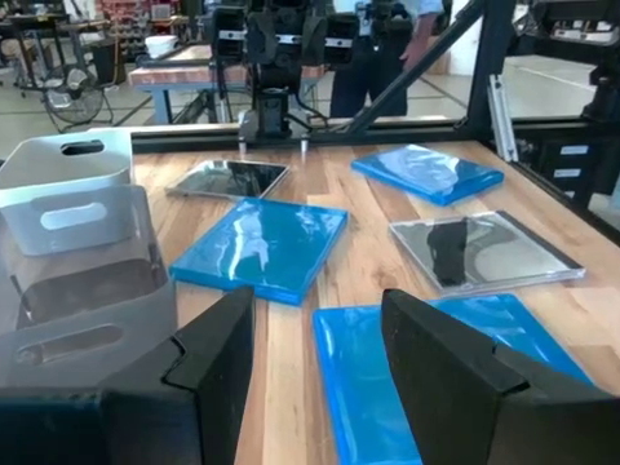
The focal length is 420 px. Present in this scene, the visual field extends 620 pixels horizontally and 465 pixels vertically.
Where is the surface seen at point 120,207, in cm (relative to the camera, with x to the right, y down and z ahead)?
(-19.3, -2.6, 41.6)

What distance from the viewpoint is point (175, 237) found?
48.1 cm

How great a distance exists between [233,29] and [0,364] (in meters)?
0.464

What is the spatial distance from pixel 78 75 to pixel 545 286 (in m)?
4.193

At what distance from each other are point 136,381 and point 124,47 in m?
5.482

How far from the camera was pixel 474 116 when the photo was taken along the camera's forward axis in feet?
2.453

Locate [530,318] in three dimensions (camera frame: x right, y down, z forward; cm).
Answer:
(17.4, 6.8, 33.8)

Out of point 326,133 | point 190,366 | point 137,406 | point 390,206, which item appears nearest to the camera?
point 137,406

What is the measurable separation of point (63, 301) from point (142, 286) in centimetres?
7.2

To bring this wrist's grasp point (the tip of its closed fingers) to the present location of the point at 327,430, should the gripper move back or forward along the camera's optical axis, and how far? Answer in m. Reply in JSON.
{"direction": "forward", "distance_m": 0.150}

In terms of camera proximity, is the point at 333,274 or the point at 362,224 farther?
the point at 362,224

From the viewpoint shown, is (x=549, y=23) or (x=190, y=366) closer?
(x=190, y=366)

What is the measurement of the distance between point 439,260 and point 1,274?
40.5 centimetres

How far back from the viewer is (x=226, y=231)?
18.19 inches

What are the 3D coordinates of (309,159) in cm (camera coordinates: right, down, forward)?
(-0.2, -12.1, 69.9)

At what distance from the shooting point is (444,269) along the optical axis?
0.411 metres

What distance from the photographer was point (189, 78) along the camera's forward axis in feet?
5.265

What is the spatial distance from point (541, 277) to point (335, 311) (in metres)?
0.201

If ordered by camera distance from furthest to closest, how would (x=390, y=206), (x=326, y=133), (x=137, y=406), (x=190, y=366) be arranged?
(x=326, y=133), (x=390, y=206), (x=190, y=366), (x=137, y=406)

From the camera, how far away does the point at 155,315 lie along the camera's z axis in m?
0.275

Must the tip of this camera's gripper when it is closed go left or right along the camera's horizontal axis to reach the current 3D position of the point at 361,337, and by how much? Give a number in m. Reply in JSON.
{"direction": "right", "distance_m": 0.035}

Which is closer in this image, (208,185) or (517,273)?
(517,273)

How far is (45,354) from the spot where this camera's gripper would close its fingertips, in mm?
226

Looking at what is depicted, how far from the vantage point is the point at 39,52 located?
3902mm

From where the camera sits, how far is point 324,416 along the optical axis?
0.885ft

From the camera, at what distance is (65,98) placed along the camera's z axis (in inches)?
138.46

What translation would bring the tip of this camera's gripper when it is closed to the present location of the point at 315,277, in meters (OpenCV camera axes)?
(0.001, 0.023, 0.294)
